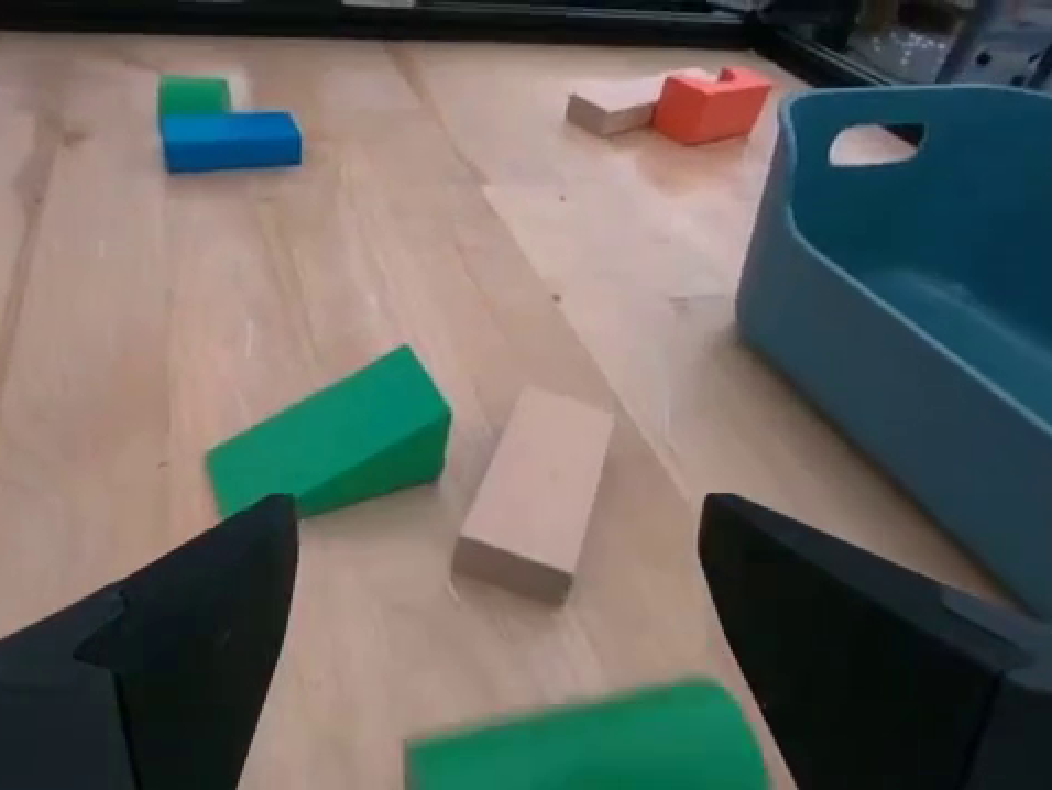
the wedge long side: 6.3 cm
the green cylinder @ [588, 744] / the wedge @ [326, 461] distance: 9.1 cm
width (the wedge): 3.2 cm
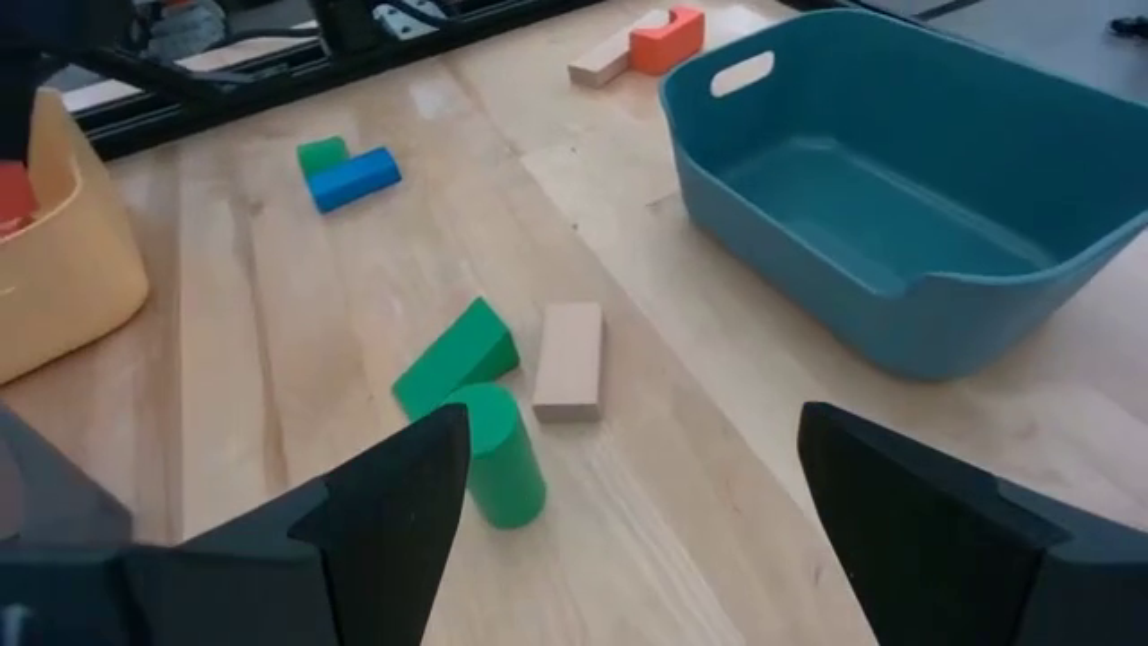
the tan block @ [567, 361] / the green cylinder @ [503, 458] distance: 7.9 cm
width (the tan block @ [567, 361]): 2.9 cm
